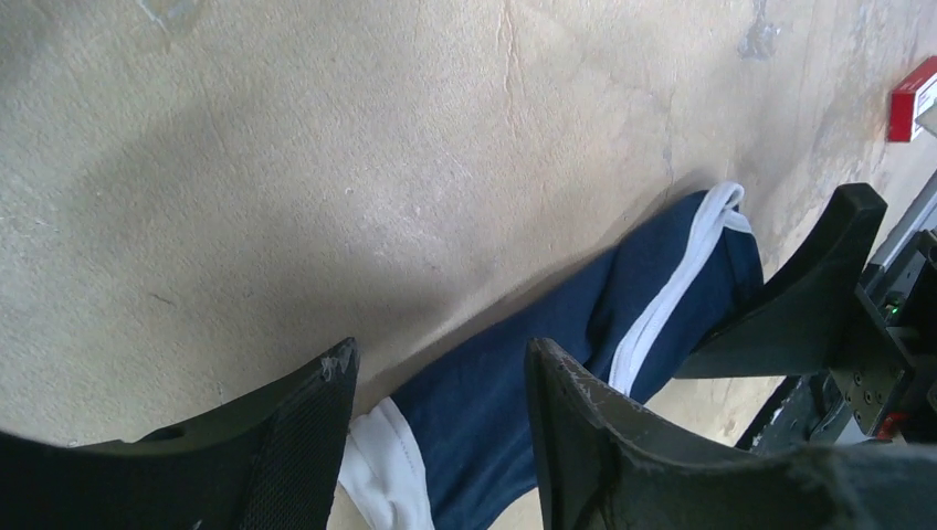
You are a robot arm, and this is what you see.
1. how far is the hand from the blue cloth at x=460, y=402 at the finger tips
About 1.1 inches.
